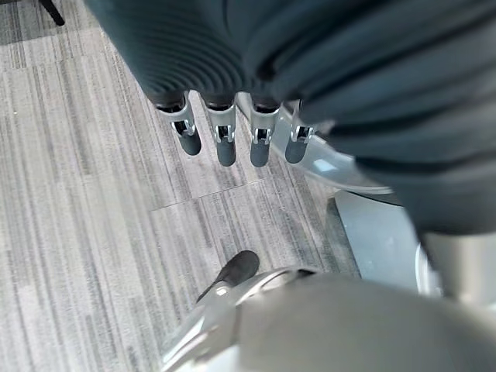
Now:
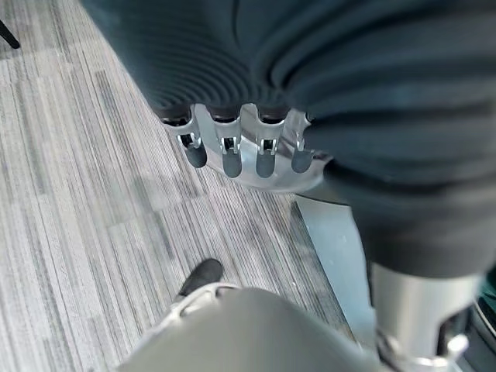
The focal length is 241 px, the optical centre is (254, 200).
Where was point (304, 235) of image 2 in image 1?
[340, 234]
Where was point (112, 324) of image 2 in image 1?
[152, 305]
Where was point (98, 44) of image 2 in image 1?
hidden
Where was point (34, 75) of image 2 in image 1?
[78, 54]
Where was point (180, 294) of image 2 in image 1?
[218, 280]
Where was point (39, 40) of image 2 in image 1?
[83, 18]
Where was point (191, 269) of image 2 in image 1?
[227, 259]
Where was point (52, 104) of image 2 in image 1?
[96, 84]
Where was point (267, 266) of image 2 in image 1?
[302, 262]
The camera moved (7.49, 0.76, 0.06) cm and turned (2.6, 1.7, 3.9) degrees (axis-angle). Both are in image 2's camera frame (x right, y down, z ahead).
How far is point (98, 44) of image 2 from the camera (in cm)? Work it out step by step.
Same point in image 1: hidden, so can't triangulate
Depth by eye ~ 64.6 cm
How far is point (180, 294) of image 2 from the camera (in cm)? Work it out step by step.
Same point in image 1: (218, 280)
Lens distortion: small
Corrected for the turn = (218, 280) rotated by (-2.6, -1.7, -3.9) degrees = (216, 295)
Parallax in x = 216 - 180 = 36 px
Pixels from centre = 216 - 254 = -38 px
Depth = (focal length * move right - pixels from centre * move ahead) / parallax = (241 * 7.49 - (-38) * 0.06) / 36 = (1805.09 - (-2.28)) / 36 = 1807.37 / 36 = 50.2 cm
